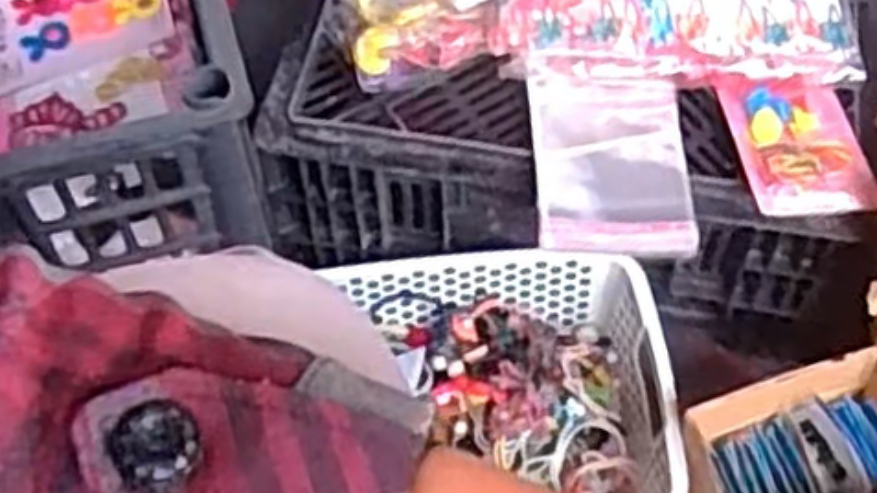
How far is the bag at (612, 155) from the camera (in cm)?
73.8
